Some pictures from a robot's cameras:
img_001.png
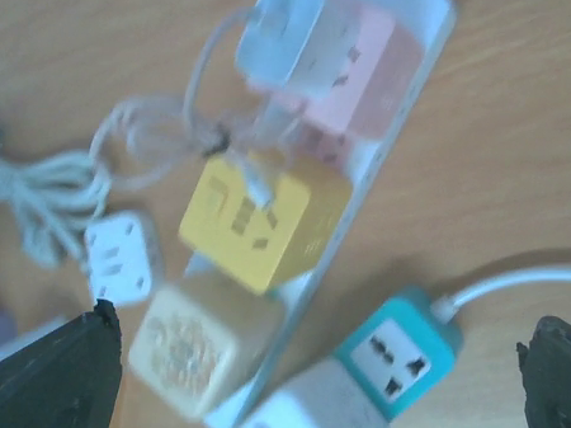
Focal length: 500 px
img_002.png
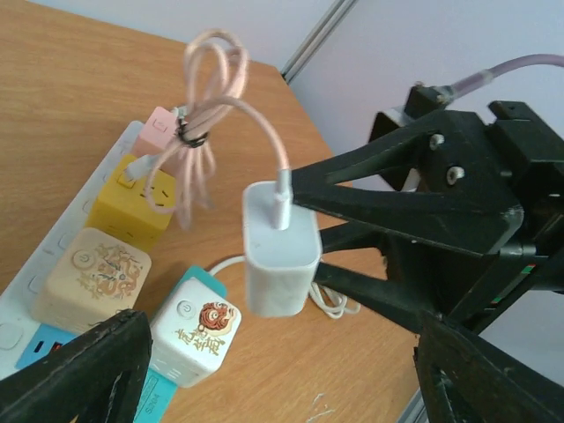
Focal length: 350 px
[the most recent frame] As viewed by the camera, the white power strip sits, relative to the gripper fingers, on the left.
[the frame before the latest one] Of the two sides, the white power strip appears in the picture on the right.
